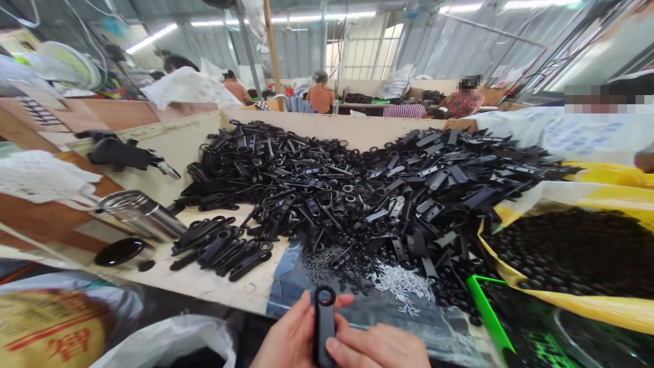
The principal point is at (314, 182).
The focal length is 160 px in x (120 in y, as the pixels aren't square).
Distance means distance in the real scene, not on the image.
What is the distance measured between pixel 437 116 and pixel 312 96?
1551 mm

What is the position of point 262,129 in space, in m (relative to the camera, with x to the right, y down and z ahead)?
(-0.166, -0.224, 0.513)

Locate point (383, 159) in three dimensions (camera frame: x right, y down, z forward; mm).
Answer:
(237, -108, 554)

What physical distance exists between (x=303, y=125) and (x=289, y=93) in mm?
2637

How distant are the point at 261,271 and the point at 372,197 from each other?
35.0 cm

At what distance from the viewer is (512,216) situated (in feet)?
1.065

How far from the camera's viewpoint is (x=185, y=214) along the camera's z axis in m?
0.478

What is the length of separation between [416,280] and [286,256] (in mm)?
276

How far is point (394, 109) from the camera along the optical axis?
6.998 ft

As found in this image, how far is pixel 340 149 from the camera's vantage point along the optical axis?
574mm

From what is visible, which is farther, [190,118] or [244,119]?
[244,119]

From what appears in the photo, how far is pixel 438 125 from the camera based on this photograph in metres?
0.488

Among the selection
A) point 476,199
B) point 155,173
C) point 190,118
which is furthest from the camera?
point 190,118

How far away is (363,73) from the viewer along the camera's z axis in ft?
8.198

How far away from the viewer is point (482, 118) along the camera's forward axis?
461 millimetres

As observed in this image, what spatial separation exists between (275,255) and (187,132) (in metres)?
0.521

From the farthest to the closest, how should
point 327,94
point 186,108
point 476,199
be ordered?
point 327,94 > point 186,108 > point 476,199

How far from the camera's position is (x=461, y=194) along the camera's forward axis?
38.7 centimetres

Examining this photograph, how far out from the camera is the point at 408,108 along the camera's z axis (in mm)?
2036

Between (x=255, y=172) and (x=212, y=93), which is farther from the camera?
(x=212, y=93)

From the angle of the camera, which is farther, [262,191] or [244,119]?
[244,119]

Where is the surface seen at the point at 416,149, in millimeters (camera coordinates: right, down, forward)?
(313, -136, 496)

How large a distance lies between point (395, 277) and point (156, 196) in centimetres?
63.8
